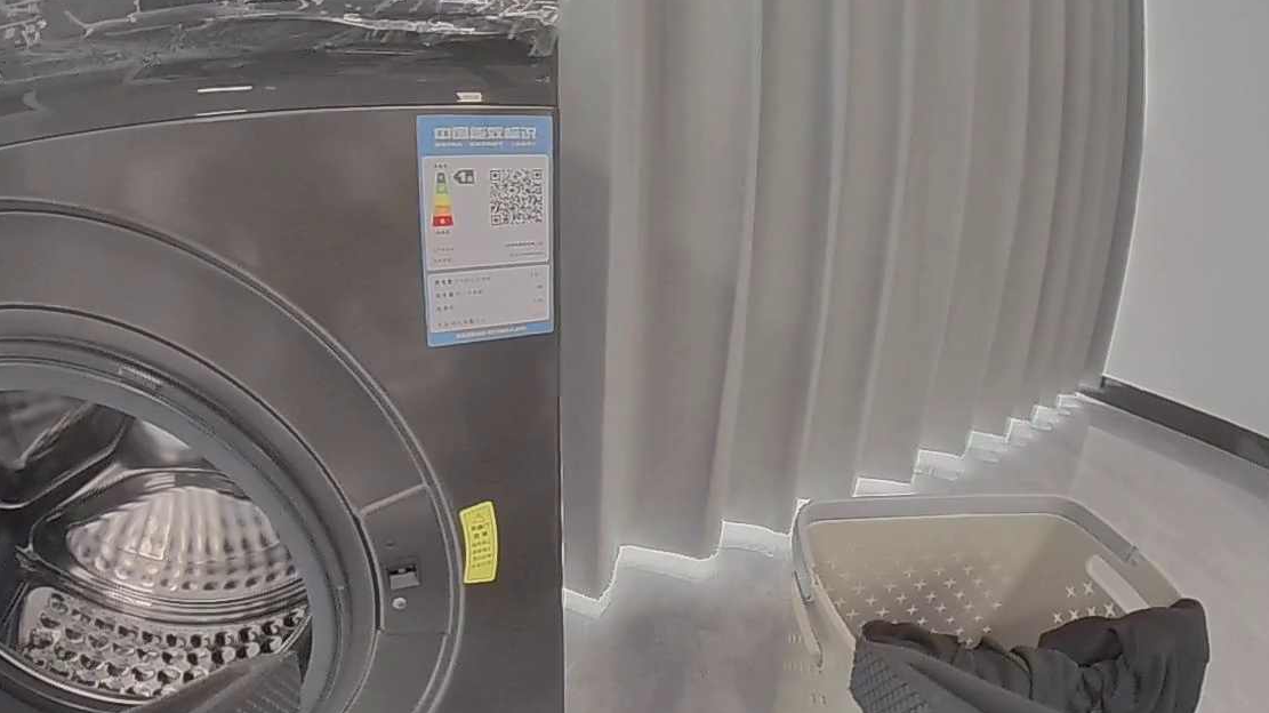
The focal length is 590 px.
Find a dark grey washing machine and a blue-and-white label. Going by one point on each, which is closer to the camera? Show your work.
Dark grey washing machine: pixel (95, 241), depth ≈ 21.6 cm
Blue-and-white label: pixel (483, 168), depth ≈ 26.9 cm
Depths: 21.6 < 26.9
Closer: dark grey washing machine
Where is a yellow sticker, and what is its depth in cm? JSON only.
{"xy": [483, 545], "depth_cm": 33.2}
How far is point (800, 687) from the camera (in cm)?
51.3
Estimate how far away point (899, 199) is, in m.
0.949
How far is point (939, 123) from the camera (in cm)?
96.7
